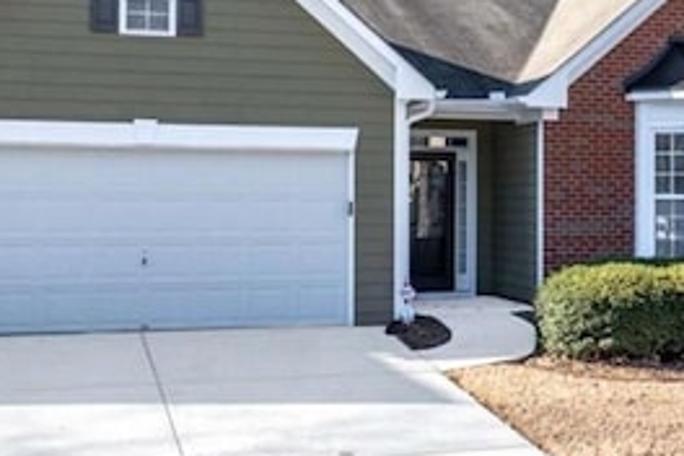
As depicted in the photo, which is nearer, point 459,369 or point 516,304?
point 459,369

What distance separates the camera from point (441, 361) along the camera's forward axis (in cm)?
1129

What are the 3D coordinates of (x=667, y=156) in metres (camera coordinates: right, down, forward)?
(4.19, -0.91, 14.58)

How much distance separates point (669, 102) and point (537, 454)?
25.1ft

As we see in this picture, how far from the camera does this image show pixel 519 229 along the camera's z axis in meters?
15.1

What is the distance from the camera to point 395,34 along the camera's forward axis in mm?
15661

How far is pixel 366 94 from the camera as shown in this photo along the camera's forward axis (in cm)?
1355

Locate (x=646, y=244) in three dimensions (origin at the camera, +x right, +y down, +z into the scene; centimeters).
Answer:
(391, 22, 1463)

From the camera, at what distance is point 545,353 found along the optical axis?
1159 cm

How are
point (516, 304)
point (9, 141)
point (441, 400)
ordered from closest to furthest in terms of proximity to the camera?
point (441, 400) < point (9, 141) < point (516, 304)

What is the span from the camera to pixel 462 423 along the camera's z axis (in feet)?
28.7

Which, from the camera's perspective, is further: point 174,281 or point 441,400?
point 174,281

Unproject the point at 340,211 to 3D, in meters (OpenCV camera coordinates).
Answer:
(0.00, -0.21, 13.57)

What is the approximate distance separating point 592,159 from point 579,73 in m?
1.10

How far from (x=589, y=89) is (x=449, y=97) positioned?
1793 mm

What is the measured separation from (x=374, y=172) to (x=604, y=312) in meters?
3.60

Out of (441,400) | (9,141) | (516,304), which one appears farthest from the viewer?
(516,304)

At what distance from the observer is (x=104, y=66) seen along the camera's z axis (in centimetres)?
1289

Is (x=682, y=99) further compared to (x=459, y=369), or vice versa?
(x=682, y=99)

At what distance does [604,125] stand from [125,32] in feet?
19.8

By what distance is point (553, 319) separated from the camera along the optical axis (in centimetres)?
1148

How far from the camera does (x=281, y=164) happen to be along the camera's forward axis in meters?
13.5

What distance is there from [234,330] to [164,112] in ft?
8.35
